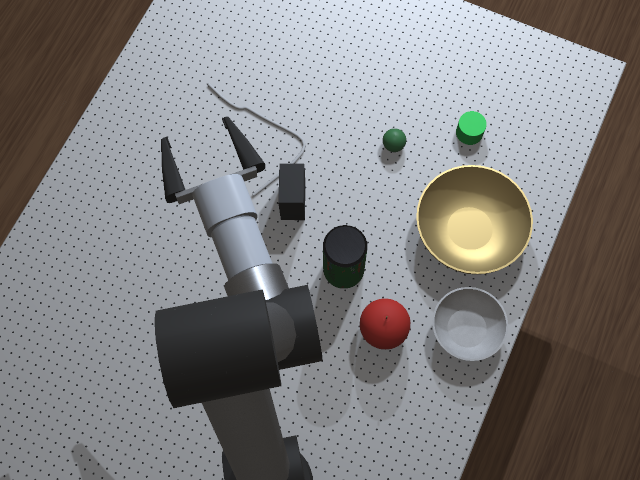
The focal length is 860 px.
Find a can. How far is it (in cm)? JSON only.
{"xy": [344, 256], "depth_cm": 126.1}
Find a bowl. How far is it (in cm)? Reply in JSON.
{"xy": [470, 323], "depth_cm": 134.8}
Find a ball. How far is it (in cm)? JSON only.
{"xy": [394, 140], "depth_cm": 141.5}
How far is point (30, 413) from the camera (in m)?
1.312
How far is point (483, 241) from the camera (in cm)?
139.2
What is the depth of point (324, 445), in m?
1.292
